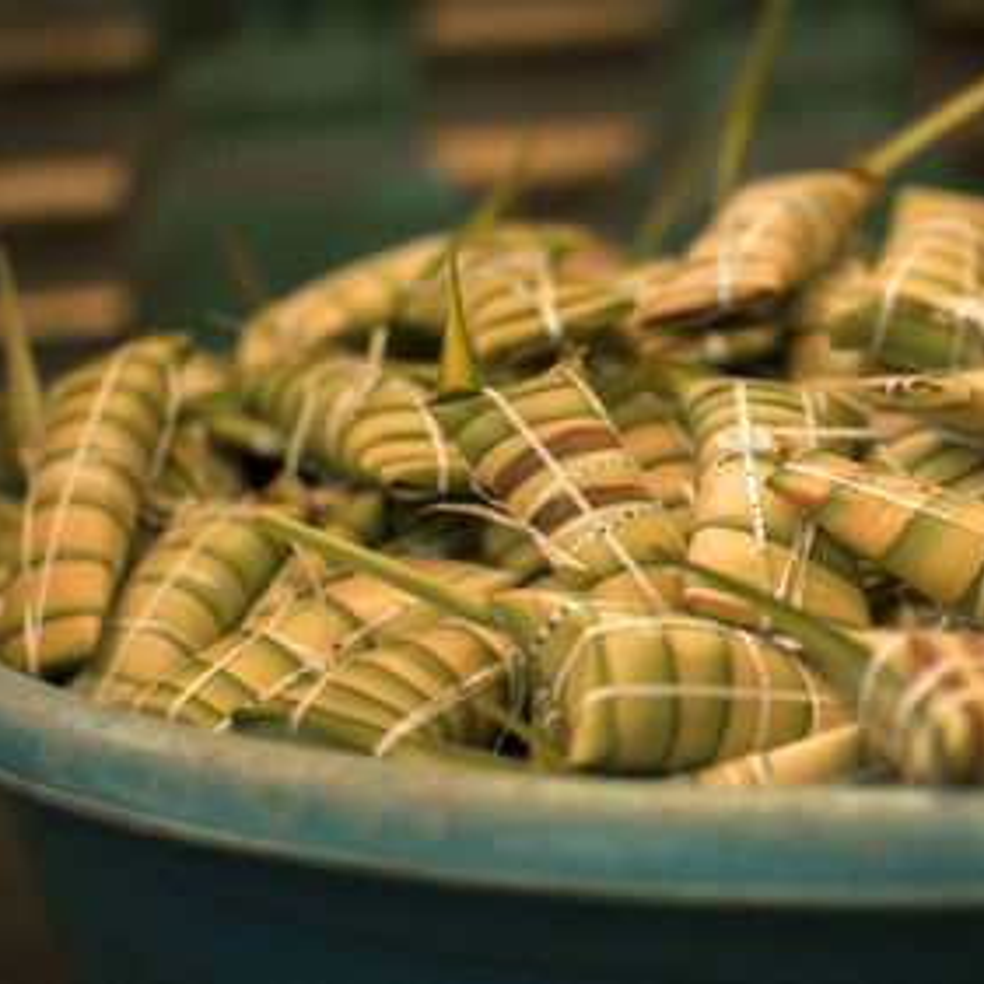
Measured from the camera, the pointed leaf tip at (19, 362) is 75.9 centimeters away.
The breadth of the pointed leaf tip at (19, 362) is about 0.9 centimeters.
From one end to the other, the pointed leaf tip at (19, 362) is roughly 7.0 centimeters.
